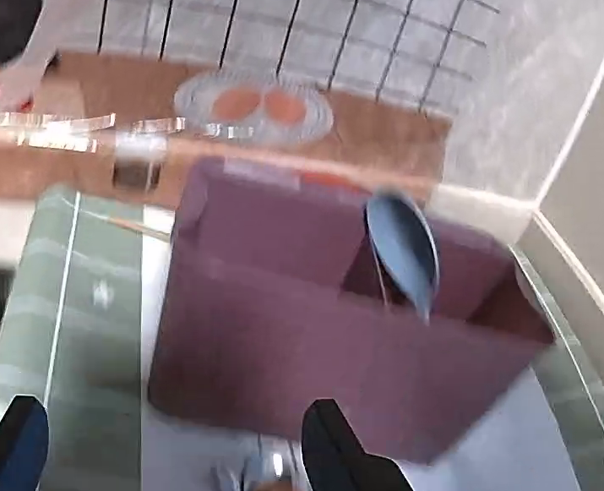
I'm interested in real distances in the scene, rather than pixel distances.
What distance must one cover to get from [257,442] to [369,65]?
10.48 inches

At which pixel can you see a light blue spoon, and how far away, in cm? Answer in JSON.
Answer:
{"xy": [403, 251], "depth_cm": 26.4}

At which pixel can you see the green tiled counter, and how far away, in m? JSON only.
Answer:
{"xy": [78, 340], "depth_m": 0.257}

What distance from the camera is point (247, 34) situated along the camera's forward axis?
32.5 cm

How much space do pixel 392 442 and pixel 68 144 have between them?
280 mm

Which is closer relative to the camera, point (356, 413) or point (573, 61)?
point (356, 413)

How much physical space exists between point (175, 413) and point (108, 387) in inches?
1.49

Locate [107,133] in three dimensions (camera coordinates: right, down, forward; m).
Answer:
(-0.132, -0.080, 0.336)

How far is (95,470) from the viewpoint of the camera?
209 millimetres

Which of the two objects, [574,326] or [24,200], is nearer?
[24,200]

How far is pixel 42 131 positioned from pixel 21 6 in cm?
9.1

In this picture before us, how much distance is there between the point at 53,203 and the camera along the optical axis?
324mm

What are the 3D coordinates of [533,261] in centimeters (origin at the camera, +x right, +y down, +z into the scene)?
(23.5, 1.3, 48.5)

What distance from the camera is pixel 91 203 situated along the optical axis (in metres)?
0.34

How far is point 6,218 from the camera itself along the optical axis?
0.32 metres

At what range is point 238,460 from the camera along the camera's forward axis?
0.804 ft

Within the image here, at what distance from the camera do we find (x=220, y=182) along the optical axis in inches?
9.87

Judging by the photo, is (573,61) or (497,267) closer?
(497,267)

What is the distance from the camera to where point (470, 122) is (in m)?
0.42

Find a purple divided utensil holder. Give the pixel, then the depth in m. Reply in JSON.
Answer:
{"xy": [306, 340], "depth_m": 0.212}
